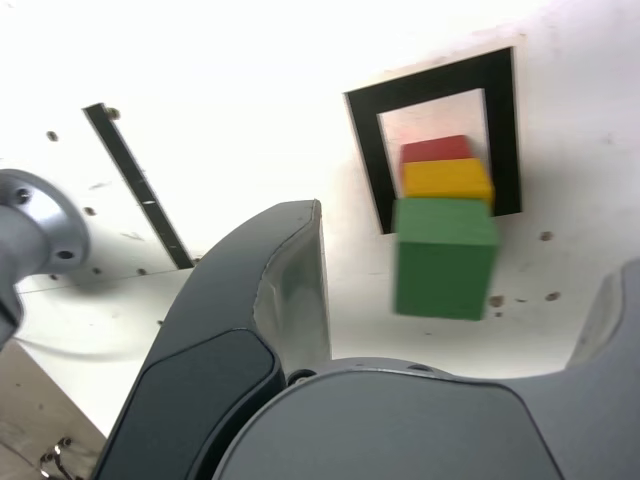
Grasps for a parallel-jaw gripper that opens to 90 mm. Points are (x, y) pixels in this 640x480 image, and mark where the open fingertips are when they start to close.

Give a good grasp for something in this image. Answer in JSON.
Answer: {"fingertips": [[373, 235], [505, 243]]}

